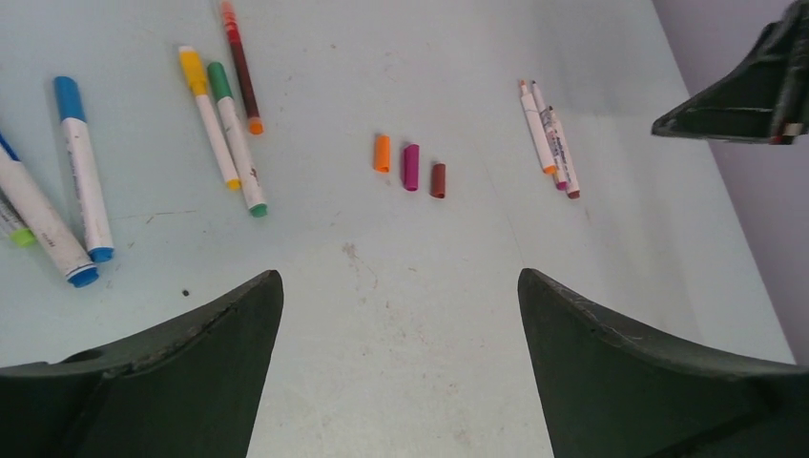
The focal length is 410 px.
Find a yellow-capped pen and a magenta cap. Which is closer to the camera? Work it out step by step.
Yellow-capped pen: at (189, 57), depth ~ 29.6 cm
Magenta cap: at (411, 152), depth ~ 36.2 cm
Comparison: 29.6 < 36.2
Closer: yellow-capped pen
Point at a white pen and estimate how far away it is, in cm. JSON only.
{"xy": [99, 247], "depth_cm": 24.2}
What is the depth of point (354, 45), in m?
0.378
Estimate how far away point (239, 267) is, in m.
0.284
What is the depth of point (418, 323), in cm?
33.1
